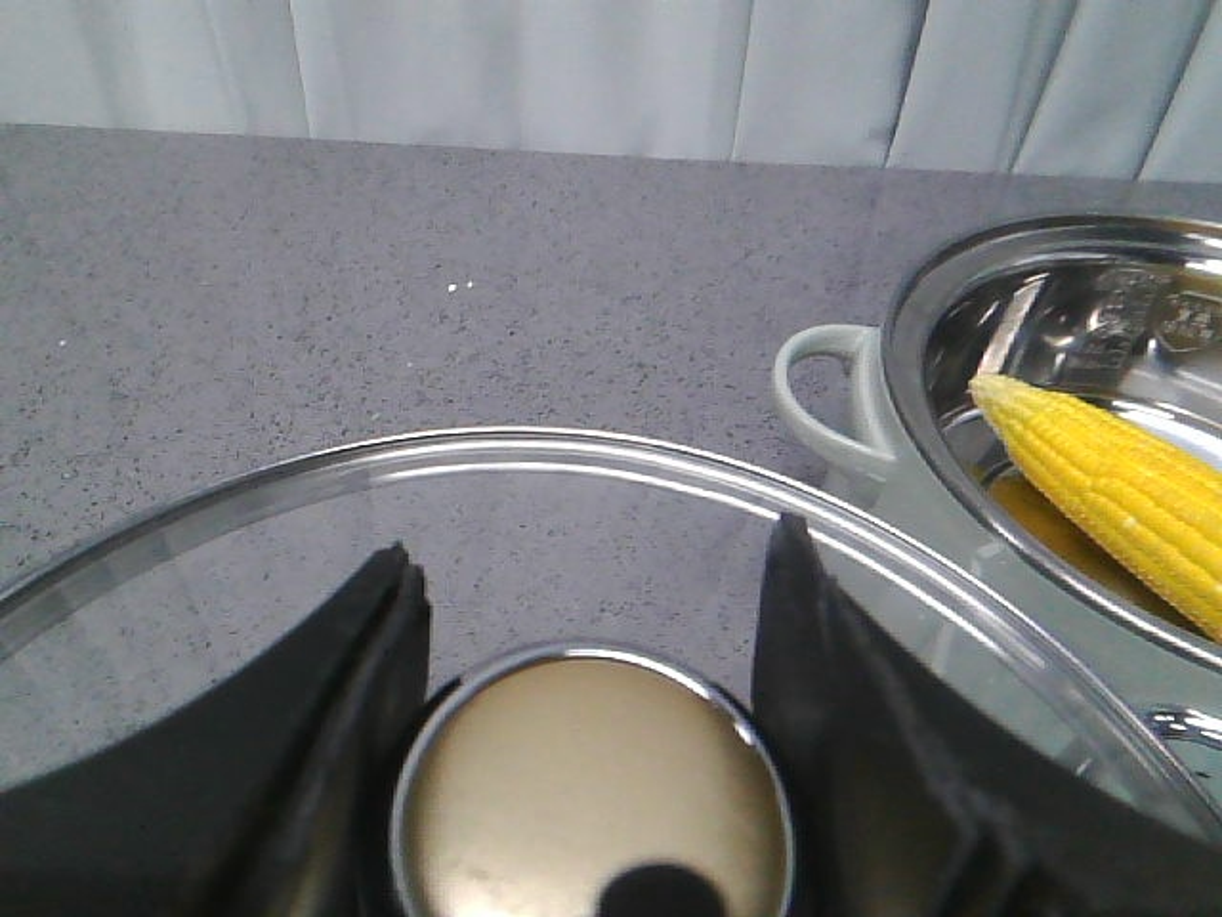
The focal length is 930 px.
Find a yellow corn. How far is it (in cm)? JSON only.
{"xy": [1131, 488], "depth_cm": 34.5}
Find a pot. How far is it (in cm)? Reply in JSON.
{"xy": [1093, 306], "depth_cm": 40.6}
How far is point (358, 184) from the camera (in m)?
0.666
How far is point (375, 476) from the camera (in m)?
0.206
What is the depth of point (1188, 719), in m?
0.246
